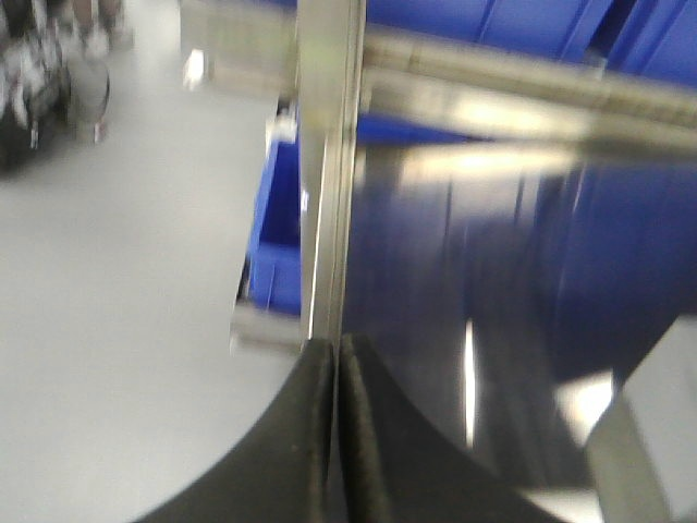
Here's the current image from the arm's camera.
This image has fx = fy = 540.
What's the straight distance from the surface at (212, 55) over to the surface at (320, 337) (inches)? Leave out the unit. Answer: 14.0
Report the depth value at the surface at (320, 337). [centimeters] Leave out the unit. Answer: 39.1
